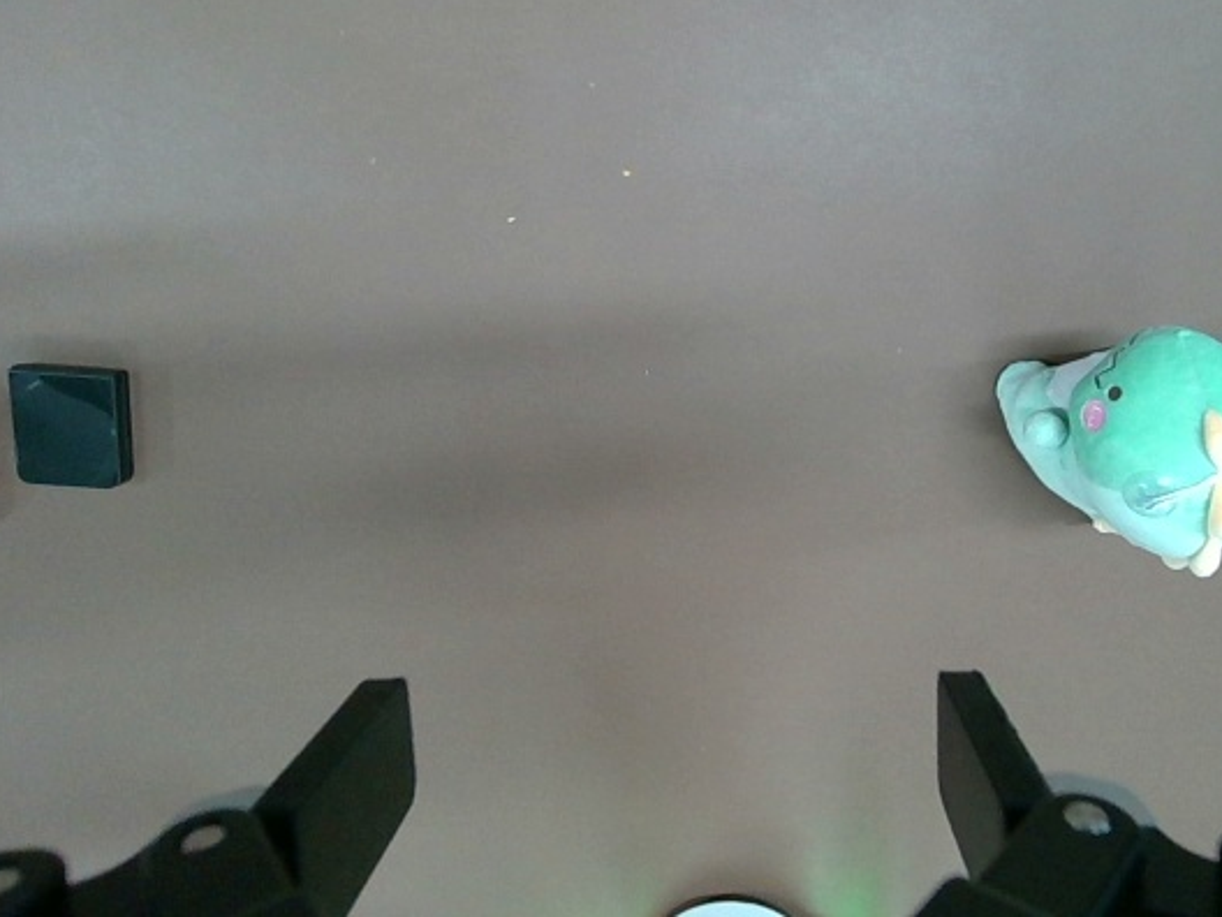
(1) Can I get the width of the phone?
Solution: 3.0 inches.
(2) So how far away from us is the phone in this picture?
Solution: 24.0 inches.
